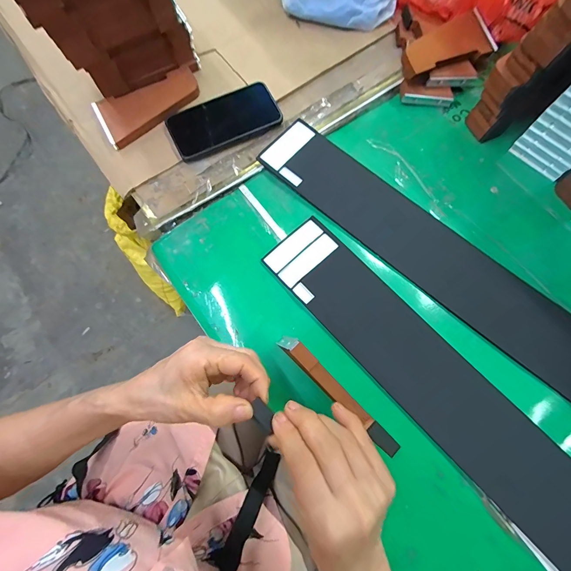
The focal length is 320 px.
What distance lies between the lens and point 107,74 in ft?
1.474

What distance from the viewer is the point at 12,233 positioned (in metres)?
1.189

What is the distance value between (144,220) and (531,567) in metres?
0.598

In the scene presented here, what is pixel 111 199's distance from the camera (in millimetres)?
789

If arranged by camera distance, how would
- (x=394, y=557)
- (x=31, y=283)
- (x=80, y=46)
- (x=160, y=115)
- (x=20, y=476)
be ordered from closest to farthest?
(x=20, y=476)
(x=394, y=557)
(x=80, y=46)
(x=160, y=115)
(x=31, y=283)

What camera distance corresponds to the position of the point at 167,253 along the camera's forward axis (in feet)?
1.398

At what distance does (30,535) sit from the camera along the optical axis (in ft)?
0.572

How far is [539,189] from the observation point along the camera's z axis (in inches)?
18.43

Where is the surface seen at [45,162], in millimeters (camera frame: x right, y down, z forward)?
(-921, -474, 1217)

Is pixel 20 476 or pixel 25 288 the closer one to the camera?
pixel 20 476

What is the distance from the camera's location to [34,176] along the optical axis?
122.6cm

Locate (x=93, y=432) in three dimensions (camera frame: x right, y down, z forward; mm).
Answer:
(-160, 123, 264)

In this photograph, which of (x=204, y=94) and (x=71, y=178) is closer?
(x=204, y=94)

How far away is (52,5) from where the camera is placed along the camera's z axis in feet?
1.084

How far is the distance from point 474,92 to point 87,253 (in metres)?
1.196

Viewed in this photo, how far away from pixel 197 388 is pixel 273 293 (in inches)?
7.50

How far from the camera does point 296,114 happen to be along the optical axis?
0.490 m

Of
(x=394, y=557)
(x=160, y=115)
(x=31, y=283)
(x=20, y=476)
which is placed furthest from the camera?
(x=31, y=283)

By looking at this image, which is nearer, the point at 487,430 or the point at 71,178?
the point at 487,430

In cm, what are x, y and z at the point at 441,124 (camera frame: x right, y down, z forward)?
(24.7, -25.4, 50.0)

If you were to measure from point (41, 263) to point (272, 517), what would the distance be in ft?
3.860

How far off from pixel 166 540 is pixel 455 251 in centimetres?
45.7

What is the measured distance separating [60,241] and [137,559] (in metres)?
1.236
